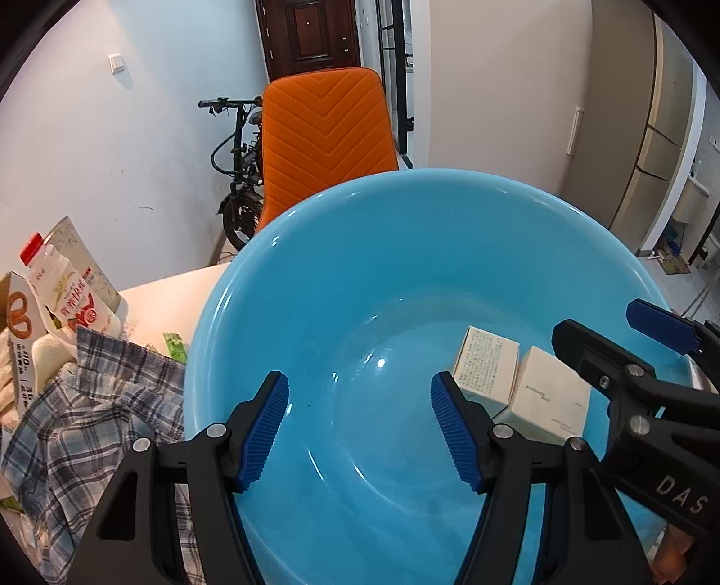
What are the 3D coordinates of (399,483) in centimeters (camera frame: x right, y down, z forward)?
(2.9, 13.0, 16.8)

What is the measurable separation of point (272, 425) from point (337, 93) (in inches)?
32.62

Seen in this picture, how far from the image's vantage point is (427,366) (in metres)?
0.22

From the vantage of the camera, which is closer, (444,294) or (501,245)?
(501,245)

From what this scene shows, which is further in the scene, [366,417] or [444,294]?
[444,294]

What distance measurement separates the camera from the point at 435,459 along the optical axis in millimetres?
178

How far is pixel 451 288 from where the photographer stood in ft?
0.83

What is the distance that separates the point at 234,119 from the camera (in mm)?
1697

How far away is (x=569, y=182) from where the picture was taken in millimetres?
1237

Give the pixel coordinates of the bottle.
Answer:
[68, 297]

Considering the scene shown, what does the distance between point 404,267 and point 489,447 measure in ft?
0.62

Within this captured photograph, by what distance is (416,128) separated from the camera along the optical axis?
1.30 metres

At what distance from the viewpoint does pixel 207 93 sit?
1204 mm

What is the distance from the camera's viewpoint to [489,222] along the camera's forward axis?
212mm

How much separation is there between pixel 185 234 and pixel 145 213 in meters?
0.32

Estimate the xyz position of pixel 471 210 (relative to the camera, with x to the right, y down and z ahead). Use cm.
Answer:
(9.5, -7.9, 21.2)

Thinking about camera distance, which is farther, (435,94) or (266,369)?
(435,94)

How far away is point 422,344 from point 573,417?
5.63 inches
